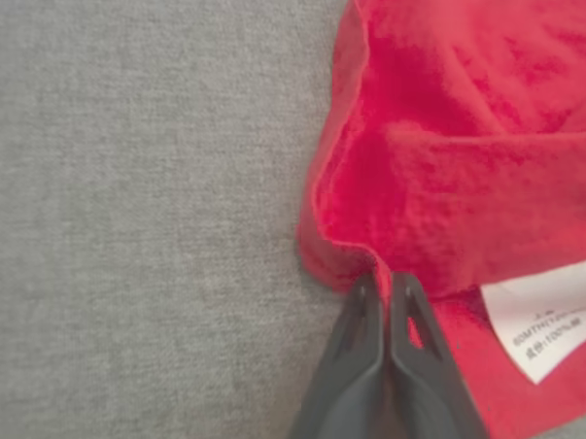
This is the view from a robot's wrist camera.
Q1. Let me know the depth of the surface at (395, 88). Answer in a sentence.
A1. The surface at (395, 88) sits about 5.6 in away.

Q2. Do you think the surface at (288, 63) or the surface at (229, 202) is closer to the camera? Answer in a sentence.
A2. The surface at (229, 202) is closer to the camera.

Q3. Can you tell how far the surface at (155, 91) is from the camera? Tell me briefly.
A3. Approximately 5.4 in.

Q4. What's nearer the camera in this picture, the surface at (233, 104) or the surface at (41, 301)? Answer in a sentence.
A4. The closer one is the surface at (41, 301).

Q5. Check whether the distance from the camera to the surface at (203, 340) exceeds 10 in. True or false?
A5. false

Q6. Report the point-to-point distance between the surface at (41, 301) and the surface at (155, 91). Tell me briefly.
A6. Somewhere around 2.4 in.

Q7. Measure the straight-line distance from the surface at (288, 63) to the surface at (203, 340). Tell me briefly.
A7. Estimated: 3.5 in.

Q8. How far are the surface at (395, 88) and the surface at (233, 104) from each other? Tell me briefly.
A8. 1.8 in

